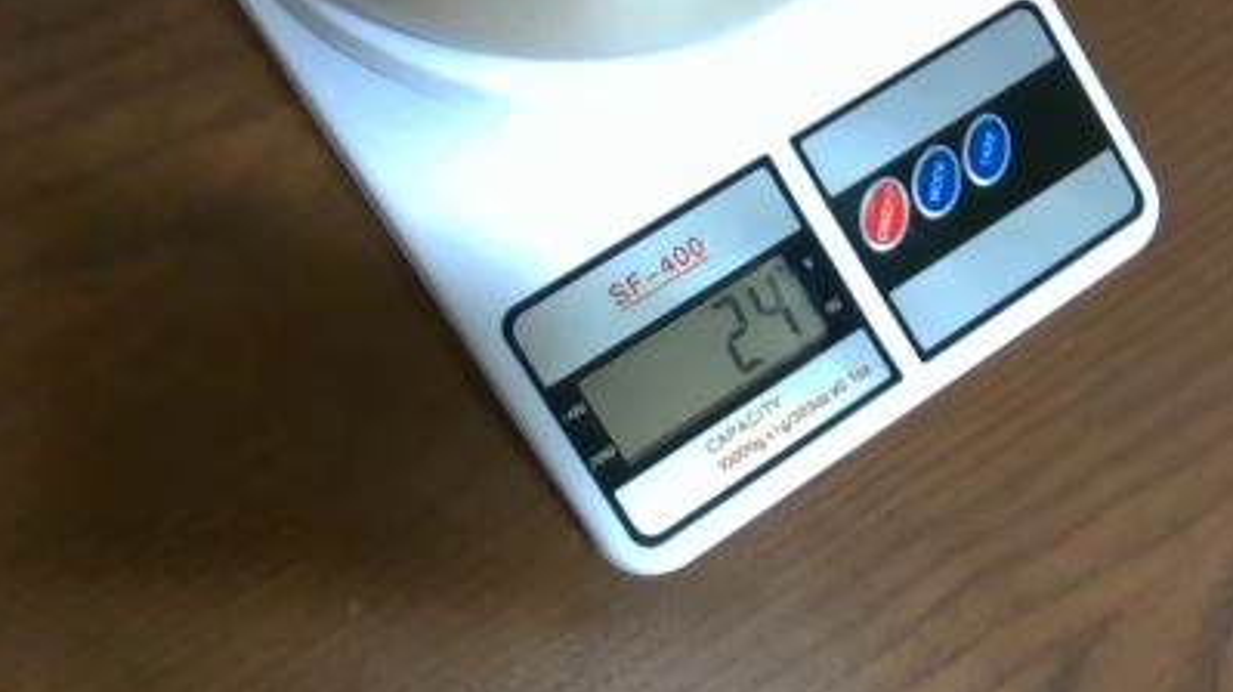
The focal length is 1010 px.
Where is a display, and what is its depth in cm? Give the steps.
Position in the image: (703, 359)
Edge pixels: (603, 421), (808, 295)
Size in pixels = √((808 - 603)² + (421 - 295)²) = 241 px
Physical size ≈ 5.2 cm
Distance = focal length · physical size / size in pixels = 1010 · 5.2 / 241 = 21.8 cm
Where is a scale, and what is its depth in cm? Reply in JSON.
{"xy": [737, 230], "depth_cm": 20.7}
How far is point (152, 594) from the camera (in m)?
0.20
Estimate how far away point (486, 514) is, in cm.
21.2
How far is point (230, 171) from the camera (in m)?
0.21
